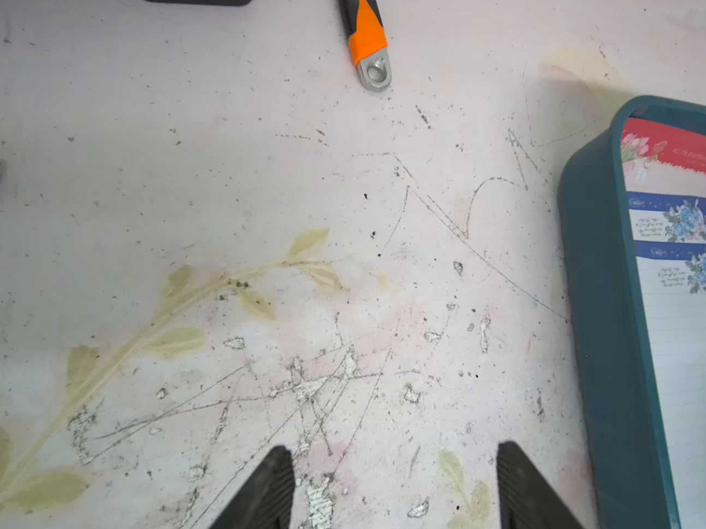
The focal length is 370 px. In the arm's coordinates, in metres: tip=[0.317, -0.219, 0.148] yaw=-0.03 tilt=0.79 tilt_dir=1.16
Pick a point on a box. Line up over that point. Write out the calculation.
Box: pixel (611, 336)
Spot straight below the gripper: (317, 405)
Error right in the picture ≈ 0.188 m
Error up in the picture ≈ 0.038 m
Picture right, in the arm's axes = (cos(yaw), sin(yaw)) = (cos(-0.03), sin(-0.03)) = (1.000, -0.030)
Picture up, in the arm's axes = (-sin(yaw), cos(yaw)) = (0.030, 1.000)
Move = error right × picture right + error up × picture up = 0.188 × (1.000, -0.030) + 0.038 × (0.030, 1.000) = (0.189, 0.032) m
New position = tip + move = (0.317, -0.219) + (0.189, 0.032) = (0.506, -0.187) m
Distance to move = √(0.189² + 0.032²) = 0.192 m
Lined up to begin with (within 0.02 m)? 0.192 ≥ 0.02, so no
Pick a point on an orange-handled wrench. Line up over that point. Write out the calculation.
Orange-handled wrench: pixel (361, 11)
Spot straight below the gripper: (317, 405)
Error right in the picture ≈ 0.017 m
Error up in the picture ≈ 0.246 m
Picture right, in the arm's axes = (cos(yaw), sin(yaw)) = (cos(-0.03), sin(-0.03)) = (1.000, -0.030)
Picture up, in the arm's axes = (-sin(yaw), cos(yaw)) = (0.030, 1.000)
Move = error right × picture right + error up × picture up = 0.017 × (1.000, -0.030) + 0.246 × (0.030, 1.000) = (0.024, 0.245) m
New position = tip + move = (0.317, -0.219) + (0.024, 0.245) = (0.341, 0.026) m
Distance to move = √(0.024² + 0.245²) = 0.246 m
Lined up to begin with (within 0.02 m)? 0.246 ≥ 0.02, so no
